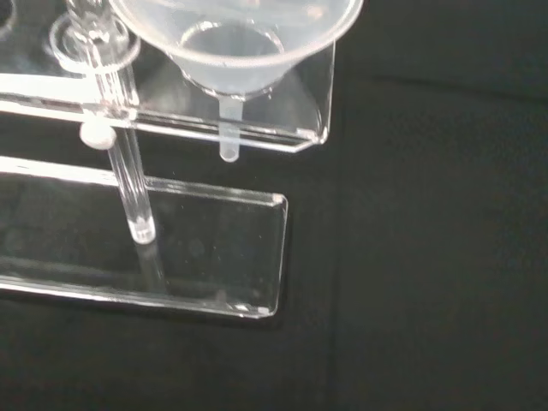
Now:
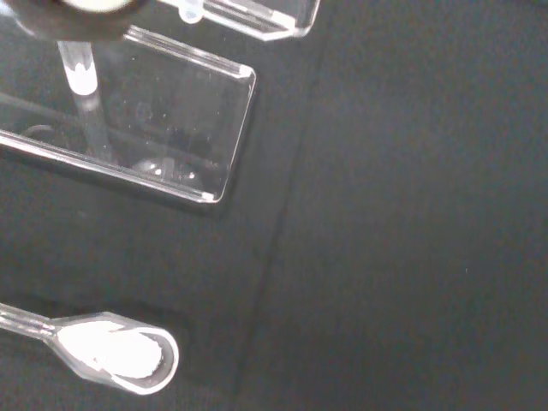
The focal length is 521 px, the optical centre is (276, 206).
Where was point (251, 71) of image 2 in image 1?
[282, 197]
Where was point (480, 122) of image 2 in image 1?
[497, 203]
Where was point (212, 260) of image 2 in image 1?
[278, 371]
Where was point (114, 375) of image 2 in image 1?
out of view
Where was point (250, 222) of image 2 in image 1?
[306, 329]
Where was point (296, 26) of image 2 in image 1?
[316, 135]
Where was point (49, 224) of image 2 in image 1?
[127, 362]
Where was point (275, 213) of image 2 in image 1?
[328, 317]
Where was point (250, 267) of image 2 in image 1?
[315, 372]
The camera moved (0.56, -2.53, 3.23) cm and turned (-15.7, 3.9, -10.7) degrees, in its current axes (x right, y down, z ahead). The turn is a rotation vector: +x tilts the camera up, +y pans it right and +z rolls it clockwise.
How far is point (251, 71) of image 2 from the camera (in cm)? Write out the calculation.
Same point in image 1: (282, 197)
Lens distortion: small
Without the rotation = (282, 197) rotated by (15.7, -3.9, 10.7) degrees = (261, 48)
Parallax in y = 48 - 71 = -23 px
Pixels from centre = 48 - 206 = -158 px
Depth = (focal length * move down - pixels from centre * move ahead) / parallax = (521 * (-2.53) - (-158) * 3.23) / (-23) = (-1318.13 - (-510.34)) / (-23) = -807.79 / (-23) = 35.1 cm
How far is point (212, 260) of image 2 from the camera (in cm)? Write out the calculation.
Same point in image 1: (278, 371)
Lens distortion: small
Without the rotation = (278, 371) rotated by (15.7, -3.9, 10.7) degrees = (227, 218)
Parallax in y = 218 - 260 = -42 px
Pixels from centre = 218 - 206 = 12 px
Depth = (focal length * move down - pixels from centre * move ahead) / parallax = (521 * (-2.53) - 12 * 3.23) / (-42) = (-1318.13 - 38.76) / (-42) = -1356.89 / (-42) = 32.3 cm
